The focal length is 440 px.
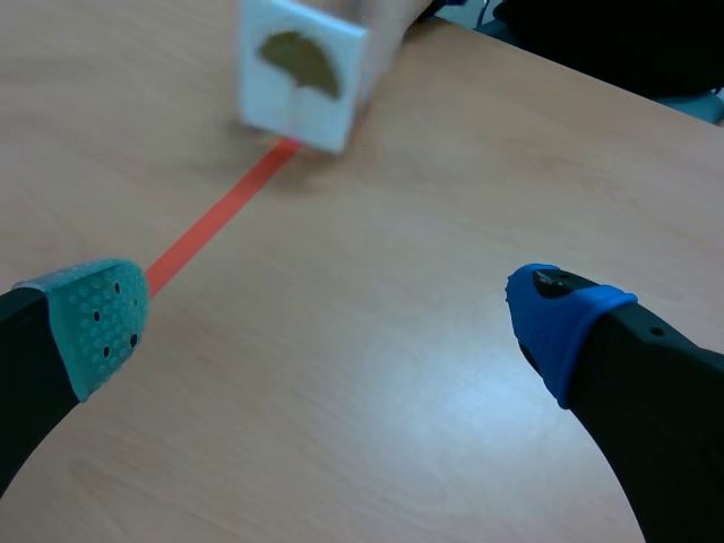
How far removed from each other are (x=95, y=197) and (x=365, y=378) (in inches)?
10.75

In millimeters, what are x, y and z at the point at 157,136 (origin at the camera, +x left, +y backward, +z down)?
(200, -416, -126)

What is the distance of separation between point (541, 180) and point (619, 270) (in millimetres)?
115

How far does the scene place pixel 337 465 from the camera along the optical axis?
0.278 meters

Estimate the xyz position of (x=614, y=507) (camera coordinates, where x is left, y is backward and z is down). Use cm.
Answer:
(-15.8, -28.1, 15.4)

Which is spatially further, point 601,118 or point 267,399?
point 601,118

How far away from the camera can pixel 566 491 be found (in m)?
0.284

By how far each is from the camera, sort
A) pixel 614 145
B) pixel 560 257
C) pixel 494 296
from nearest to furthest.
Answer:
1. pixel 494 296
2. pixel 560 257
3. pixel 614 145

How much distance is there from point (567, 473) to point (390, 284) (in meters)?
0.180

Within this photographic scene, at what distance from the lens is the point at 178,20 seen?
522 millimetres

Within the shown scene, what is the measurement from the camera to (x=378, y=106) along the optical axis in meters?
0.472

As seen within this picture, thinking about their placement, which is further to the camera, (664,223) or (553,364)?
(664,223)

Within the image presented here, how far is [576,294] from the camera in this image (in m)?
0.086

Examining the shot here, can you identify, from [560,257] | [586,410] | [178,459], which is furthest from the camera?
[560,257]

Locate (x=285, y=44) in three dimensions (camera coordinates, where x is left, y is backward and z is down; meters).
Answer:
(0.061, -0.318, -0.163)

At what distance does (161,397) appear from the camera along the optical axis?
0.947ft

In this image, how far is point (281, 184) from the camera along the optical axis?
399mm

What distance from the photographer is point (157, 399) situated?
287mm

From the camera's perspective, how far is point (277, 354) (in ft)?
1.028

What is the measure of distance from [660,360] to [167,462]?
0.925ft

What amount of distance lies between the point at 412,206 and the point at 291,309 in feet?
0.483
